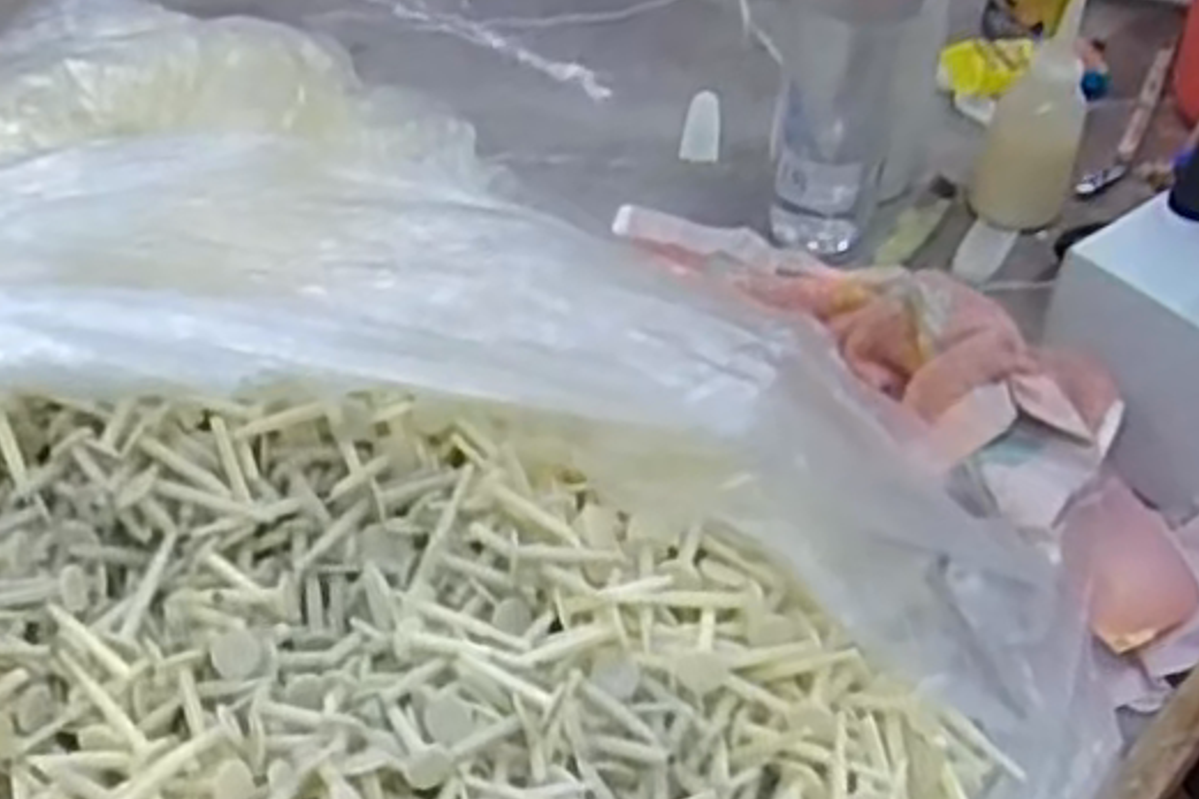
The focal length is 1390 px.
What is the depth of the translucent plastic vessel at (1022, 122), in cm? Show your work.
Endpoints: (1069, 35), (1008, 231)
Real span ≈ 11.8 cm
Apparent span = √((1069 − 1008)² + (231 − 35)²) = 205 px
Depth = focal length × real span / apparent span = 1390 × 11.8 / 205 = 80.0 cm
